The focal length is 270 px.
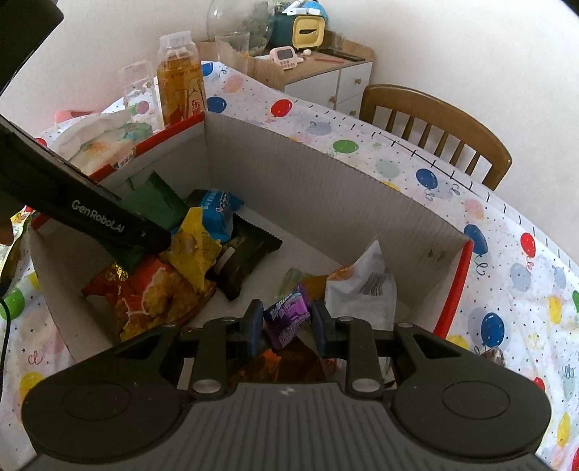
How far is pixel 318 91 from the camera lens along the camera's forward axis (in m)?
0.67

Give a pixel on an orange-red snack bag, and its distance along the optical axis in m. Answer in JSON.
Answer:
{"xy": [152, 294], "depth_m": 0.176}

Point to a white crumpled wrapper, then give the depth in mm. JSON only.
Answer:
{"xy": [361, 289], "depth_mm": 194}

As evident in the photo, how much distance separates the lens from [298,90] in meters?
0.59

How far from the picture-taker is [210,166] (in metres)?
0.30

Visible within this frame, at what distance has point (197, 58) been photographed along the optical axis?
0.29 metres

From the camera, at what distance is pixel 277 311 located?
13.9cm

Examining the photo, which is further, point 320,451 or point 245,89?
point 245,89

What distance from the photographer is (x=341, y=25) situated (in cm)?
81.8

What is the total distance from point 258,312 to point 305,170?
14.5cm

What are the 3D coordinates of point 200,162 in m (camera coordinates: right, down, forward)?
(-0.096, -0.089, 0.285)

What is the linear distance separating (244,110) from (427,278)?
1.386 feet

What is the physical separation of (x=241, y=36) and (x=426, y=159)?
0.43 meters

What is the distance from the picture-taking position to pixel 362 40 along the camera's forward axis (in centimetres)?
81.6

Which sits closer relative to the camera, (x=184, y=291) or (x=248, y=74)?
(x=184, y=291)

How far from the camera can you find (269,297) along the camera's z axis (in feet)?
0.78

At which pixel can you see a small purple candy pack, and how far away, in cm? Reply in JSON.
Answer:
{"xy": [289, 318], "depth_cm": 13.4}

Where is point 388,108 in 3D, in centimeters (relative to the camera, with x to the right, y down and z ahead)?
(27.6, -36.3, 63.8)

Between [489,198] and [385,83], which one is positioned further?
[385,83]

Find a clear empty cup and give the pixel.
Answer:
(139, 94)

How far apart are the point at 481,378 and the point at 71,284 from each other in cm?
25.4
